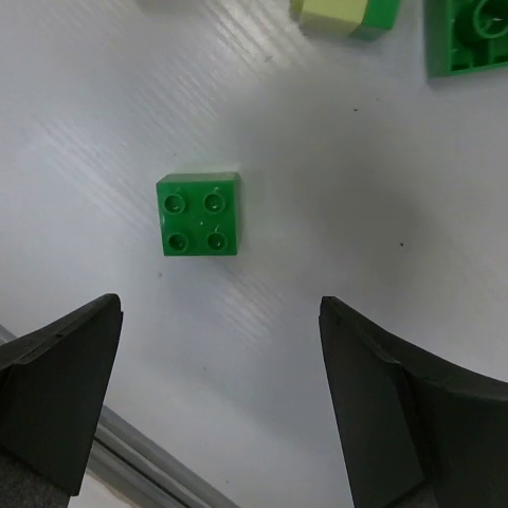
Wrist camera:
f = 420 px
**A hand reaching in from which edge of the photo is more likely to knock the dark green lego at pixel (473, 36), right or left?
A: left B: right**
B

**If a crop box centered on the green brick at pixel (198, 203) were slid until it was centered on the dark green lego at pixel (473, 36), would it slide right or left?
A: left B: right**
B

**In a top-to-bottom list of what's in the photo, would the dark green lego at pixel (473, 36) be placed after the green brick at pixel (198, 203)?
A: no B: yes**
A

